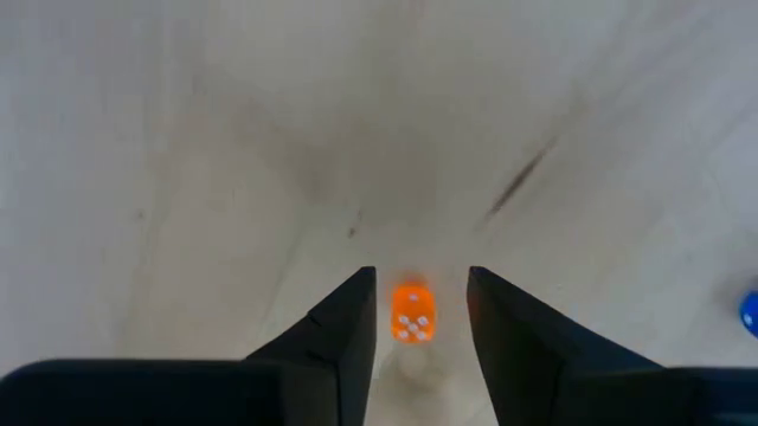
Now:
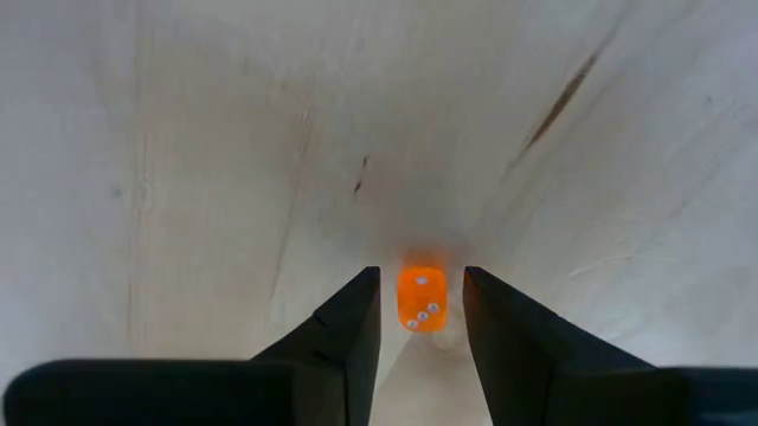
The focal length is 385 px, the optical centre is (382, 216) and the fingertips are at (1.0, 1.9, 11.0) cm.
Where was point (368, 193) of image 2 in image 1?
[361, 236]
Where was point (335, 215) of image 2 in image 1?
[331, 251]
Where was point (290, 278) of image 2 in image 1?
[284, 301]
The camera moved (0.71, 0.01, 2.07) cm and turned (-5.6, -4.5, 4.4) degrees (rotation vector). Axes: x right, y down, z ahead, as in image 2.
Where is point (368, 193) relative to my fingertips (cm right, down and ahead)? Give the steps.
In image 1: (361, 236)
Lens distortion: small
Without the rotation = (361, 236) rotated by (5.6, 4.5, -4.4) degrees = (391, 199)
Parallax in x = 391 - 368 = 23 px
Pixels from centre = 391 - 382 = 9 px
Depth = (focal length × move right - pixels from centre × move ahead) / parallax = (385 × 0.71 - 9 × 2.07) / 23 = (273.35 - 18.63) / 23 = 254.72 / 23 = 11.1 cm
Right of the camera = (x - centre x) × depth / focal length = (368 - 382) × 11.1 / 385 = -0.4 cm
Down from the camera = (y - centre y) × depth / focal length = (193 - 216) × 11.1 / 385 = -0.7 cm
Offset = (right, down, depth) - fingertips = (-0.4, -0.7, 11.1) - (1.0, 1.9, 11.0) = (-1.4, -2.6, 0.1) cm
Between the fingers? no
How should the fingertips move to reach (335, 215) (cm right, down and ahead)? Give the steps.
In image 1: (331, 251)
Lens distortion: small
Without the rotation = (331, 251) rotated by (5.6, 4.5, -4.4) degrees = (363, 216)
Parallax in x = 363 - 335 = 28 px
Pixels from centre = 363 - 382 = -19 px
Depth = (focal length × move right - pixels from centre × move ahead) / parallax = (385 × 0.71 - (-19) × 2.07) / 28 = (273.35 - (-39.33)) / 28 = 312.68 / 28 = 11.2 cm
Right of the camera = (x - centre x) × depth / focal length = (335 - 382) × 11.2 / 385 = -1.4 cm
Down from the camera = (y - centre y) × depth / focal length = (215 - 216) × 11.2 / 385 = 0.0 cm
Offset = (right, down, depth) - fingertips = (-1.4, 0.0, 11.2) - (1.0, 1.9, 11.0) = (-2.4, -1.9, 0.2) cm
Between the fingers? maybe
